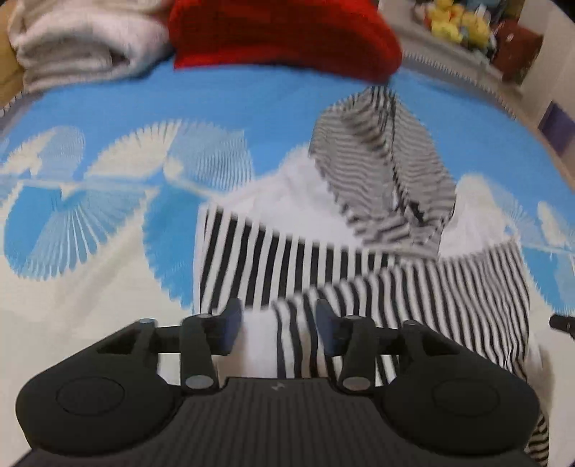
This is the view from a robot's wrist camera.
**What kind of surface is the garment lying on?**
Patterned fabric, like a bedspread

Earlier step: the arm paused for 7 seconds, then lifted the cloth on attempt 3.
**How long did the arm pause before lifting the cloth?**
7 seconds

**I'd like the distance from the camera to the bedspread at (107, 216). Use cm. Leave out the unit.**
29.4

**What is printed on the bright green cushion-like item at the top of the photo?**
It's red, with no print visible.

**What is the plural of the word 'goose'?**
The plural of 'goose' is 'geese'.

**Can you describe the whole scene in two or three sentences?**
A striped garment lies spread out on blue and white patterned fabric, with a black gripper reaching in from the bottom. Behind it are a red cushion-like item and some folded pale fabric. A patterned cloth with green and yellow is partly visible at the upper right.

